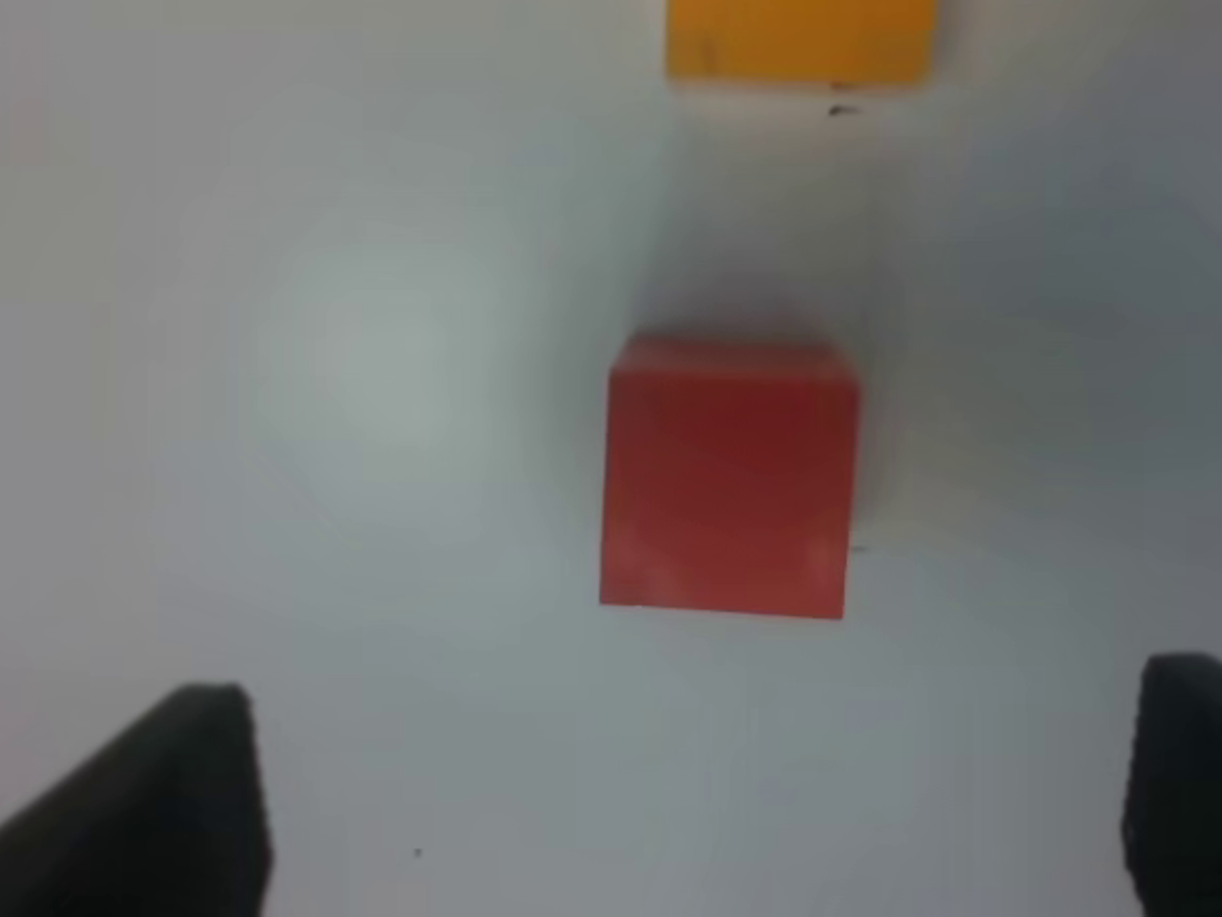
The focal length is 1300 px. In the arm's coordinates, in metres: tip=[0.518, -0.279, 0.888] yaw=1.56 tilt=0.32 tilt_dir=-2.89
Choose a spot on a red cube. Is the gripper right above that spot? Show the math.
Red cube: at (728, 506)
Where the gripper would land: (683, 558)
Error right in the image ≈ 0.007 m
Error up in the image ≈ 0.009 m
Image right, in the arm's axes = (cos(yaw), sin(yaw)) = (cos(1.56), sin(1.56)) = (0.011, 1.000)
Image up, in the arm's axes = (-sin(yaw), cos(yaw)) = (-1.000, 0.011)
Move = error right × image right + error up × image up = 0.007 × (0.011, 1.000) + 0.009 × (-1.000, 0.011) = (-0.009, 0.007) m
Target = tip + move = (0.518, -0.279) + (-0.009, 0.007) = (0.509, -0.272) m
Length of the move = √((-0.009)² + 0.007²) = 0.011 m
Lined up (within 0.02 m)? 0.011 < 0.02, so yes
